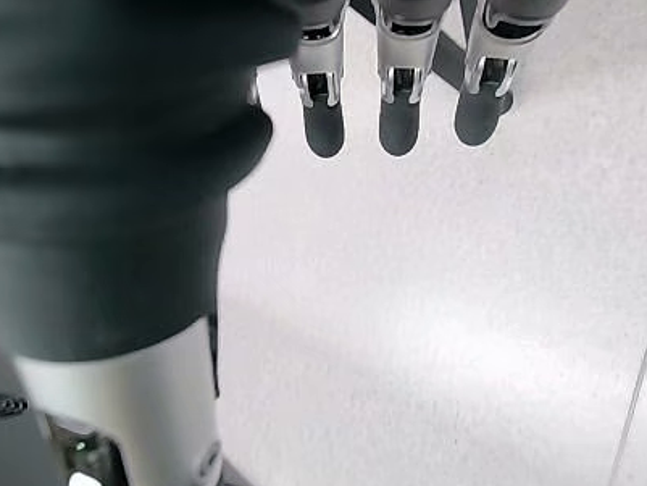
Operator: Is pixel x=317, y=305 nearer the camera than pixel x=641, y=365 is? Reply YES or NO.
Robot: NO
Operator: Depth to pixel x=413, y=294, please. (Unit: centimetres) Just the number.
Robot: 58.4
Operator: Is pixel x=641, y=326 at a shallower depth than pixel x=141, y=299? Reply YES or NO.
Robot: NO
